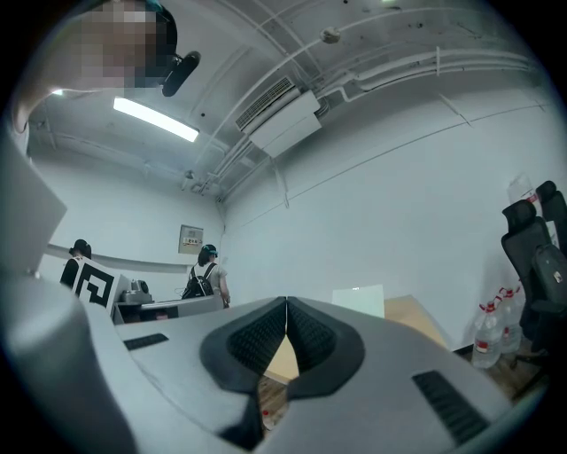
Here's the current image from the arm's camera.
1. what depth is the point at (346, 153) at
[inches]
58.5 in.
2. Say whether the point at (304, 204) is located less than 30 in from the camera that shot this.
No.
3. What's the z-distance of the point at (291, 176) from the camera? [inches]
78.7 in.
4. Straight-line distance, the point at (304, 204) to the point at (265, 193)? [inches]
33.1 in.
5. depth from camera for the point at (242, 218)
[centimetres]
252.3 cm.
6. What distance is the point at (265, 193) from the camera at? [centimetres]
223.1 cm.
